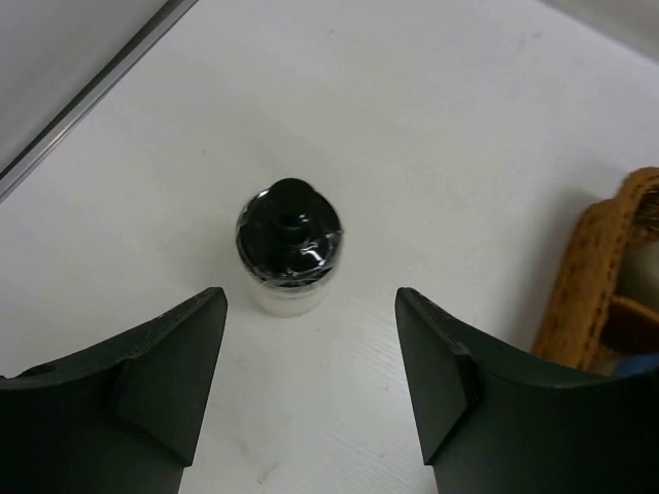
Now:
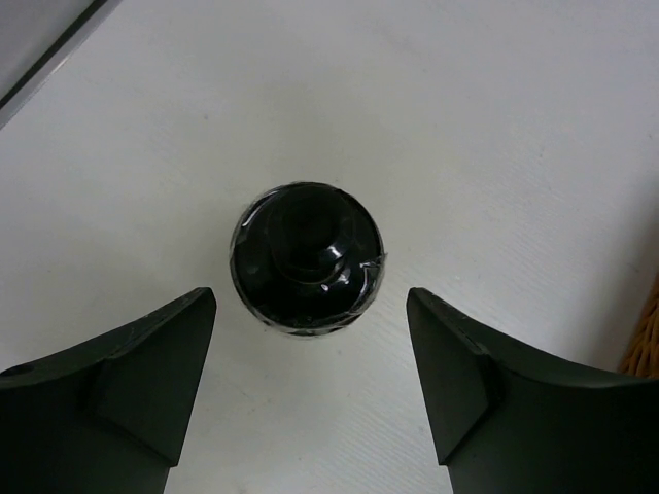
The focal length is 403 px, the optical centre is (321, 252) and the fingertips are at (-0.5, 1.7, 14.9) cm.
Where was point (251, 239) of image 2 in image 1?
[251, 221]
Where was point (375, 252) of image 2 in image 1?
[335, 228]
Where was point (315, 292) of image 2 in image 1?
[296, 253]
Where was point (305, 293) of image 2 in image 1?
[289, 254]
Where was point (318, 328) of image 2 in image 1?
[299, 279]
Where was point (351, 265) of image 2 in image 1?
[320, 236]
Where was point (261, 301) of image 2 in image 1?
[259, 262]
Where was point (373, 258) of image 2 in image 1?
[334, 231]
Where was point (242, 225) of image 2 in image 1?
[244, 212]
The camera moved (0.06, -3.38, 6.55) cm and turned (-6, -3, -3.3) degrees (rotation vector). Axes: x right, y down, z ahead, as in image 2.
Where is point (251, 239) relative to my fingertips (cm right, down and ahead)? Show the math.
Match in image 1: (251, 221)
Lens distortion: small
With the camera's turn undone = (251, 221) rotated by (6, 3, 3.3) degrees = (275, 175)
Shift in y = 175 − 239 = -64 px
Pixels from centre = 175 − 252 = -77 px
Depth = (focal length × move down − pixels from centre × move ahead) / shift = (403 × (-3.38) − (-77) × 6.55) / (-64) = (-1362.14 − (-504.35)) / (-64) = -857.79 / (-64) = 13.4 cm
Right of the camera = (x − centre x) × depth / focal length = (251 − 321) × 13.4 / 403 = -2.3 cm
Down from the camera = (y − centre y) × depth / focal length = (239 − 252) × 13.4 / 403 = -0.4 cm
Offset = (right, down, depth) − fingertips = (-2.3, -0.4, 13.4) − (-0.5, 1.7, 14.9) = (-1.8, -2.1, -1.5) cm
Between the fingers? no
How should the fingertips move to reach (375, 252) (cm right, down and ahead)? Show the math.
Match in image 1: (335, 228)
Lens distortion: small
With the camera's turn undone = (335, 228) rotated by (6, 3, 3.3) degrees = (359, 187)
Shift in y = 187 − 252 = -65 px
Pixels from centre = 187 − 252 = -65 px
Depth = (focal length × move down − pixels from centre × move ahead) / shift = (403 × (-3.38) − (-65) × 6.55) / (-65) = (-1362.14 − (-425.75)) / (-65) = -936.39 / (-65) = 14.4 cm
Right of the camera = (x − centre x) × depth / focal length = (375 − 321) × 14.4 / 403 = 1.9 cm
Down from the camera = (y − centre y) × depth / focal length = (252 − 252) × 14.4 / 403 = 0.0 cm
Offset = (right, down, depth) − fingertips = (1.9, 0.0, 14.4) − (-0.5, 1.7, 14.9) = (2.4, -1.7, -0.5) cm
Between the fingers? maybe
